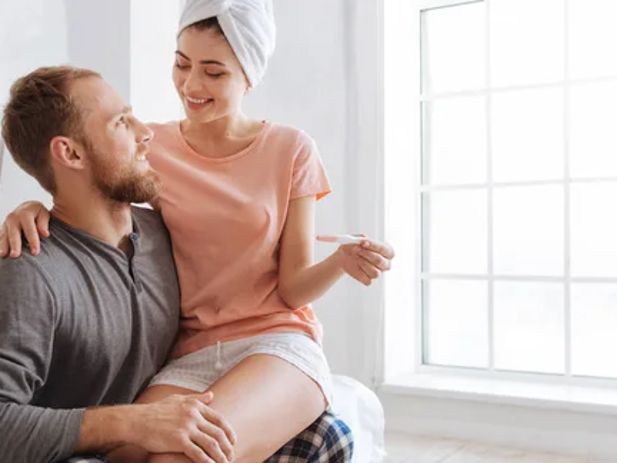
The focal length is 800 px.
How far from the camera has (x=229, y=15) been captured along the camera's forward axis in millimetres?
1511

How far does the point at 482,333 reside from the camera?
11.2 feet

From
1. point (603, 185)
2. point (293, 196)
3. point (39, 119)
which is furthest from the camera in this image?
point (603, 185)

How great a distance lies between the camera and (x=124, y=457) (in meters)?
1.19

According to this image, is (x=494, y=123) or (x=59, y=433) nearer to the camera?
(x=59, y=433)

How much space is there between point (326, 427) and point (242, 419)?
0.23m

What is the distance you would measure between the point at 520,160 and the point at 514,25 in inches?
22.4

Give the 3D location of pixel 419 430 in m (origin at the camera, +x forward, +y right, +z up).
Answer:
(3.21, 0.44, -0.80)

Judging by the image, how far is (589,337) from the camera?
318cm

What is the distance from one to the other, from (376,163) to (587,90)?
35.0 inches

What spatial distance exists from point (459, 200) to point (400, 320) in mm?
580

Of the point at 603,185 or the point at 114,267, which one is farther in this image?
the point at 603,185

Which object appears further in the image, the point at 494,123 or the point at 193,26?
the point at 494,123

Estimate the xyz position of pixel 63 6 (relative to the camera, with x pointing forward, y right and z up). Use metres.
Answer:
(3.47, -1.06, 0.97)

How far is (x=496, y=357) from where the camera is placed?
133 inches

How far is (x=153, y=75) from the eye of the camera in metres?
3.54

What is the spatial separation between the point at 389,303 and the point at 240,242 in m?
1.88

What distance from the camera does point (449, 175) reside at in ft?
11.5

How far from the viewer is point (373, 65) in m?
3.29

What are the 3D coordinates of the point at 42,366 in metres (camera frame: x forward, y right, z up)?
(1.15, -0.38, -0.19)

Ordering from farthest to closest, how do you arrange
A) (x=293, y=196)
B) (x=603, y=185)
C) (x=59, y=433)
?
(x=603, y=185), (x=293, y=196), (x=59, y=433)

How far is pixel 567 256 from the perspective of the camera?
319cm

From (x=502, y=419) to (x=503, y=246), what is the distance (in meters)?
0.73
